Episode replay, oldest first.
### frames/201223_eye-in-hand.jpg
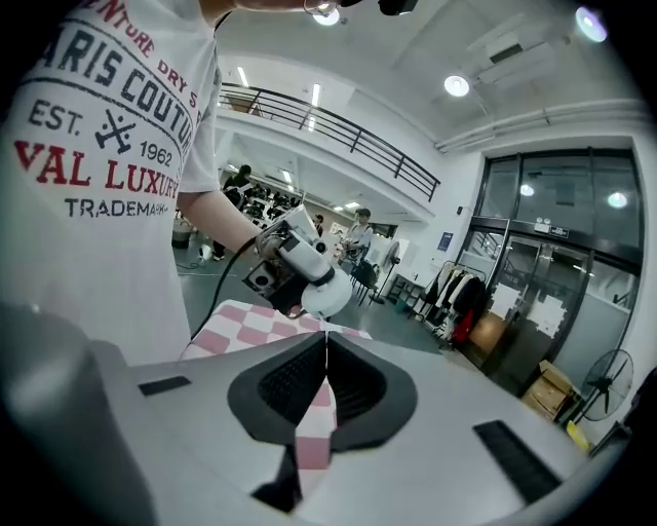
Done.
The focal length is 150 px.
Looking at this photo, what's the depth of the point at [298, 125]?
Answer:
2.95 metres.
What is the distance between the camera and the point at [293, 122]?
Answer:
2.93 metres.
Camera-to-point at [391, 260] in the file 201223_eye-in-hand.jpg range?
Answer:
3.49 metres.
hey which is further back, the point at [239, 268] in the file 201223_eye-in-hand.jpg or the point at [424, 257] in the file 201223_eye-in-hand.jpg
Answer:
The point at [424, 257] in the file 201223_eye-in-hand.jpg.
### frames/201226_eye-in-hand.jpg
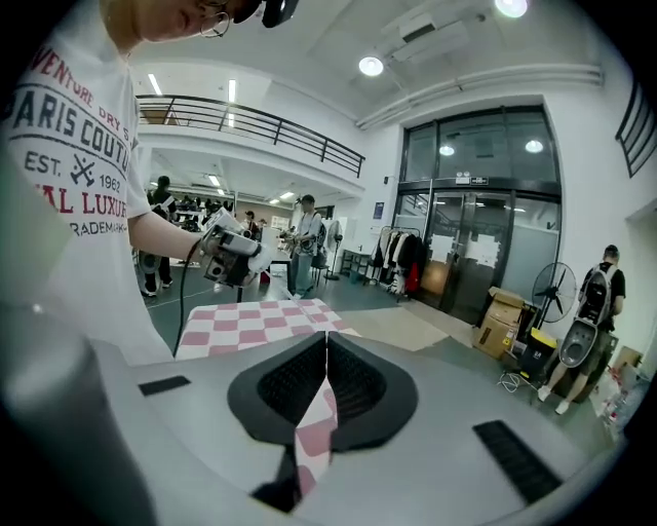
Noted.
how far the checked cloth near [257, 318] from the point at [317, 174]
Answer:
3.89 metres.
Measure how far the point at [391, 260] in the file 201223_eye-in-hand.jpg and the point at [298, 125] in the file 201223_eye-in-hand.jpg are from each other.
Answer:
3.87 metres.
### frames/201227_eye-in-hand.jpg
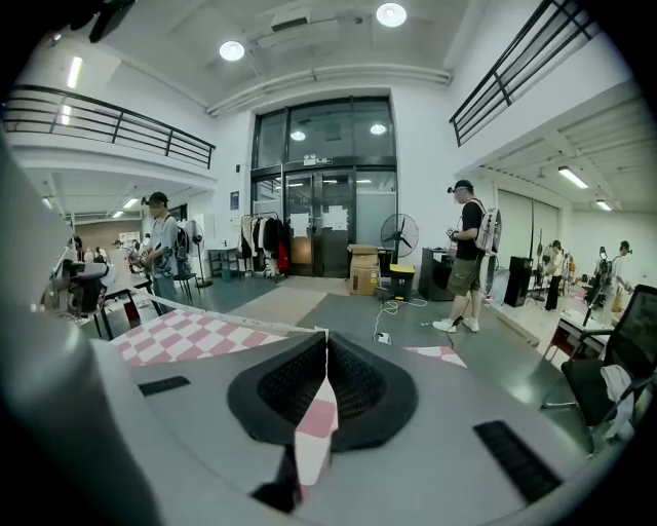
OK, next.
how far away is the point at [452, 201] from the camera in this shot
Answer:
2.46 metres.
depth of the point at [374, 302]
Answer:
2.31 metres.
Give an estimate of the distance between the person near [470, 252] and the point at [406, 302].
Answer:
1.26 metres.
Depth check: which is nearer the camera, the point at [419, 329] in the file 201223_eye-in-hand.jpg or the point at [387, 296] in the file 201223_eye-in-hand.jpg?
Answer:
The point at [419, 329] in the file 201223_eye-in-hand.jpg.
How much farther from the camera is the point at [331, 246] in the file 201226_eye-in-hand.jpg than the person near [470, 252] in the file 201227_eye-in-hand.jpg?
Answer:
2.87 metres.
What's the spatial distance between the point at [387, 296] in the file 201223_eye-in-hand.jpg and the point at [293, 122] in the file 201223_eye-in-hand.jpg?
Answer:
5.02 metres.
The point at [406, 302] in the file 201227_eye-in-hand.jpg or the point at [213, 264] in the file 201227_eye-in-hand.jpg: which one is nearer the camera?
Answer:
The point at [406, 302] in the file 201227_eye-in-hand.jpg.
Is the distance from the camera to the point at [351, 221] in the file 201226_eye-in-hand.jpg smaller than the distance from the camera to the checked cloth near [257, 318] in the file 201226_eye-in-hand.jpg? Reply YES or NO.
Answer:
NO.
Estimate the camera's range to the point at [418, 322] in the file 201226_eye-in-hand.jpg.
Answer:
2.19 metres.
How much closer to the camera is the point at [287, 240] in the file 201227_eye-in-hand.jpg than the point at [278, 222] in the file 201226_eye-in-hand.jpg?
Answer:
2.68 metres.
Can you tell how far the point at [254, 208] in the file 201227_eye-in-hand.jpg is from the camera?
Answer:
3.69 metres.
